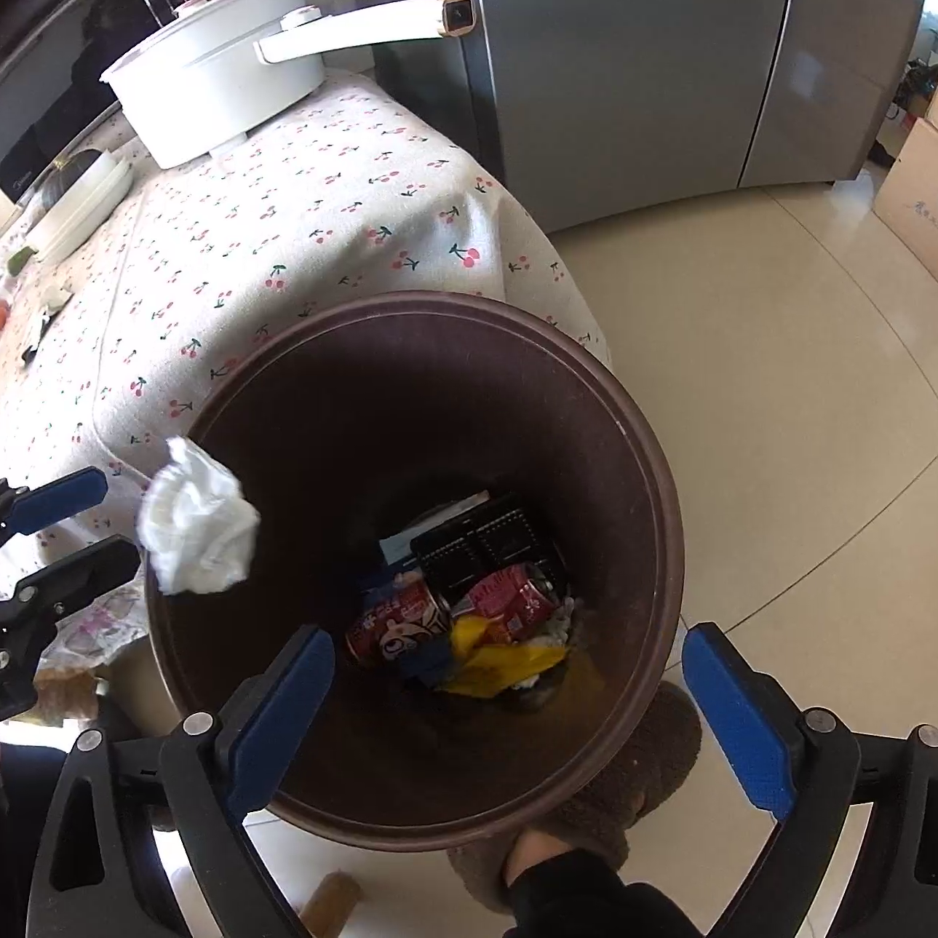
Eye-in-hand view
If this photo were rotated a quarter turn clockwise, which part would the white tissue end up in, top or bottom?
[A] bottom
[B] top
B
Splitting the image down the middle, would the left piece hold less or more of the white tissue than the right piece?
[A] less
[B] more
B
